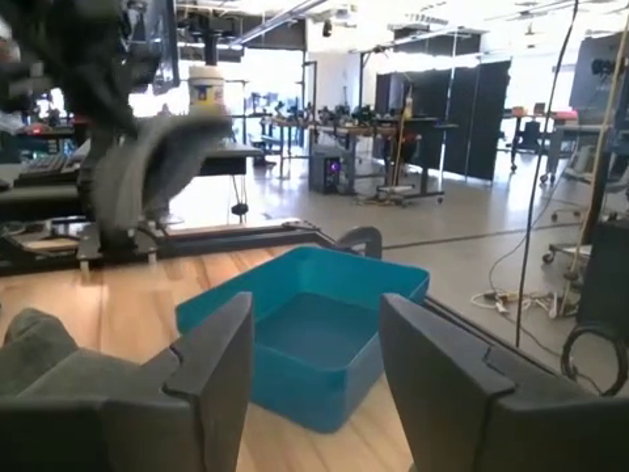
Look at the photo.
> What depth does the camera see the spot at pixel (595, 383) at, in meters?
Its depth is about 1.832 m.
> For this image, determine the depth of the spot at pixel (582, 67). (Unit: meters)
Depth: 2.751 m.
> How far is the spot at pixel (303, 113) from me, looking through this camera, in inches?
Somewhere near 209.5 in.
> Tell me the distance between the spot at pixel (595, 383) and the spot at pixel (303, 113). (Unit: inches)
I get 169.1 in.
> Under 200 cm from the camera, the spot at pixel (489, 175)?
No.
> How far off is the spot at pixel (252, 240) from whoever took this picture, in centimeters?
Approximately 79.6 cm.
